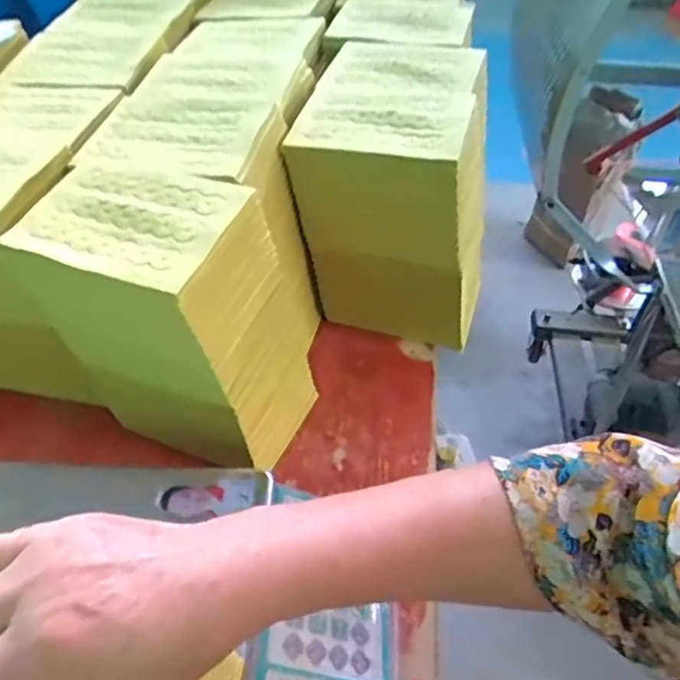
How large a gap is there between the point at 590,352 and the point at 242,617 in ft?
5.22

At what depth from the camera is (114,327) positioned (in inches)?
17.90

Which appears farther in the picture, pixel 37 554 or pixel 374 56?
pixel 374 56

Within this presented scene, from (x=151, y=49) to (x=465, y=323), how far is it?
0.45 meters

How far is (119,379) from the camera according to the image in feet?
1.69

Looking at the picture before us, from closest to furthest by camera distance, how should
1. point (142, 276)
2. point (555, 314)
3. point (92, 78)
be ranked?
point (142, 276) → point (92, 78) → point (555, 314)

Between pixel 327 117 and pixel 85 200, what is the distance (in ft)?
0.76

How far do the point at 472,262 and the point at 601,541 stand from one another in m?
0.39

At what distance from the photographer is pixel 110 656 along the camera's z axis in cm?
22.1

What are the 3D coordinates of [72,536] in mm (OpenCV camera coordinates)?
(-115, 84, 251)

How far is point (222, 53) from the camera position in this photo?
660 millimetres

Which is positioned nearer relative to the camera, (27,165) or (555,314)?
(27,165)

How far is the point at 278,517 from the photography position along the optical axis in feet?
0.92

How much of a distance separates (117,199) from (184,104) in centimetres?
15.8

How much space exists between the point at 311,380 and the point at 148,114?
29.6 centimetres

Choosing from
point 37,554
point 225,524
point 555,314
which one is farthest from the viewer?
point 555,314

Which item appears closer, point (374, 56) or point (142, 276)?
point (142, 276)

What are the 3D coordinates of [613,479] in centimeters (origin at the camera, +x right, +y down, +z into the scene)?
(14.3, 7.3, 31.8)

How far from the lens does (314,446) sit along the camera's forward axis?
0.58 meters

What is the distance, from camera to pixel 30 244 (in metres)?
0.43

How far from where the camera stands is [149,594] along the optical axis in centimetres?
23.5

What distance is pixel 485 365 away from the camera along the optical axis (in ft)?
5.95

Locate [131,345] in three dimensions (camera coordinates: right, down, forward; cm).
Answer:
(-16.3, 0.4, 46.6)
